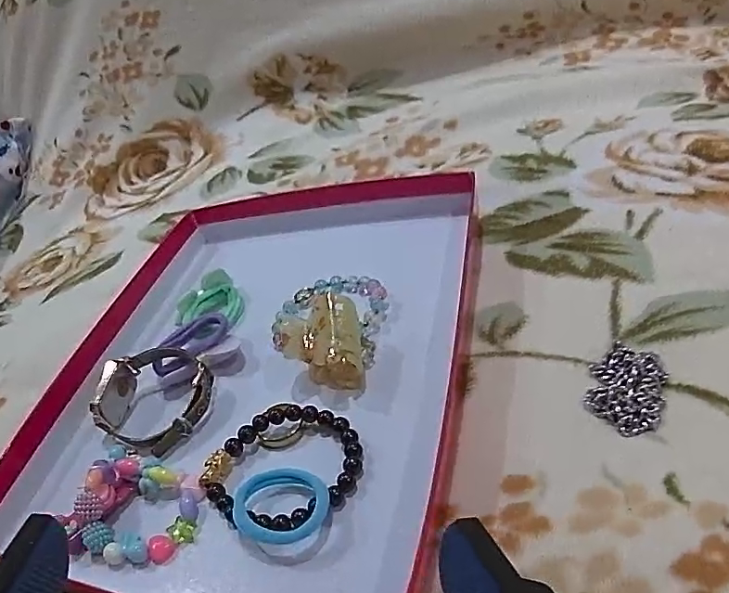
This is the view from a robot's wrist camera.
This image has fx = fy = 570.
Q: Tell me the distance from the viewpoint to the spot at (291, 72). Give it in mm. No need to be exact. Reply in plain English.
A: 575 mm.
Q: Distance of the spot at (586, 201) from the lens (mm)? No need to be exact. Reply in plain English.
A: Its depth is about 338 mm.
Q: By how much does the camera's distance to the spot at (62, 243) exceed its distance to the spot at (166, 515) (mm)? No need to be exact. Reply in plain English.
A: 370 mm farther.
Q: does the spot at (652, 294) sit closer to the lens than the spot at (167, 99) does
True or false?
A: True
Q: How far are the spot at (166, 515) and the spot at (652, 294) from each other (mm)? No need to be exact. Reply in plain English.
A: I get 251 mm.
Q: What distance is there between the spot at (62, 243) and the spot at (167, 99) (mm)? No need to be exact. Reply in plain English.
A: ~207 mm
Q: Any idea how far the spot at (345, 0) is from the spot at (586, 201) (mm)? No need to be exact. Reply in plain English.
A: Somewhere around 353 mm.
